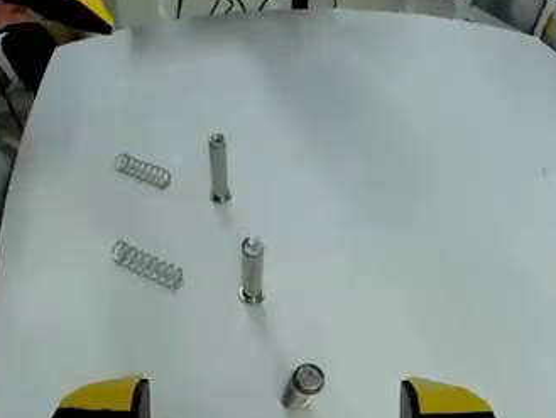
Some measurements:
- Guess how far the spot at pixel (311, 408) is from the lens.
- 183 mm
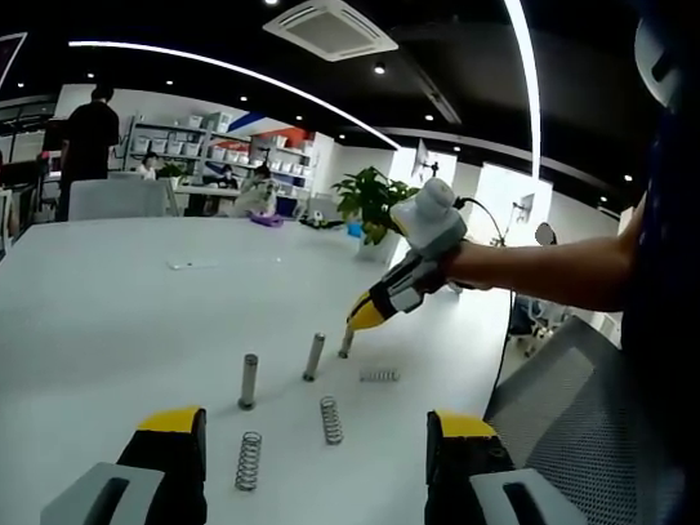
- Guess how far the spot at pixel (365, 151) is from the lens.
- 6684 mm
